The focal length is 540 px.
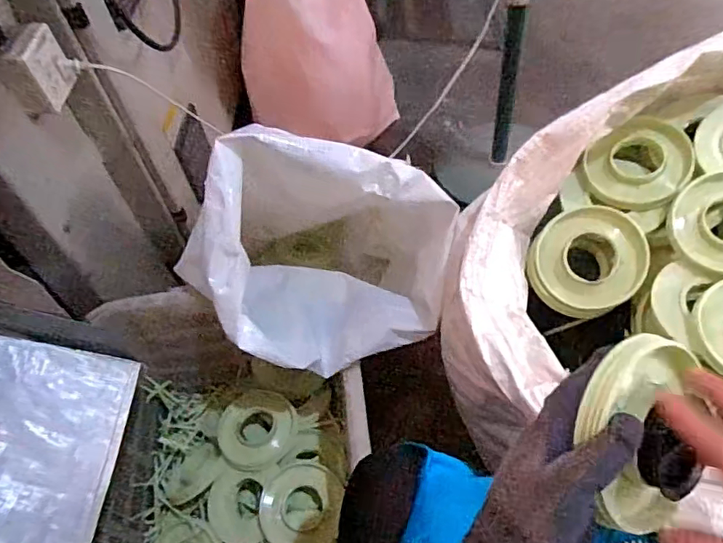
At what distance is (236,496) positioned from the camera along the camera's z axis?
2.889ft

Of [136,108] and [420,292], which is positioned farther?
[136,108]

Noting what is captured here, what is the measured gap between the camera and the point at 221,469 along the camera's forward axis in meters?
0.881

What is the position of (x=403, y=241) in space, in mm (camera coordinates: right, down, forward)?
(90, -65, 1166)

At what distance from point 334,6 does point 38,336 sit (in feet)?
2.744

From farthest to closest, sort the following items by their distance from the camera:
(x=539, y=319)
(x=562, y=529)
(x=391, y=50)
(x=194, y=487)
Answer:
(x=391, y=50)
(x=194, y=487)
(x=539, y=319)
(x=562, y=529)

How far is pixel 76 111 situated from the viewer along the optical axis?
82.4 centimetres

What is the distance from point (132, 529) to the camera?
2.835 feet

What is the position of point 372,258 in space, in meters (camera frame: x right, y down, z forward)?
(0.025, -0.029, 1.220)

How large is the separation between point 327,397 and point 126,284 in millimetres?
424

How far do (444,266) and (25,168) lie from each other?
607 millimetres

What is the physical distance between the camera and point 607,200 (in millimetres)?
709

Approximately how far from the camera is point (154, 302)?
985 millimetres

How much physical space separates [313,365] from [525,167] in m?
0.387

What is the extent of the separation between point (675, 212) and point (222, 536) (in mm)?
802

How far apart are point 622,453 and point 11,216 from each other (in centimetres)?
81.5

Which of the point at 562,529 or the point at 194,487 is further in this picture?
the point at 194,487

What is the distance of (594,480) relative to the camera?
30.7cm

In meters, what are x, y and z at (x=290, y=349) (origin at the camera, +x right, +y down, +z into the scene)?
(-0.101, 0.110, 0.771)

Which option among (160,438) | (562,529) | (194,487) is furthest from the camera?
(160,438)

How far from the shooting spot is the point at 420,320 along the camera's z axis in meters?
0.752

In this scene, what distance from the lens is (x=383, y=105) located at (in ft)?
4.820

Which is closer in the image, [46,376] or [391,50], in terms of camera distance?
[46,376]
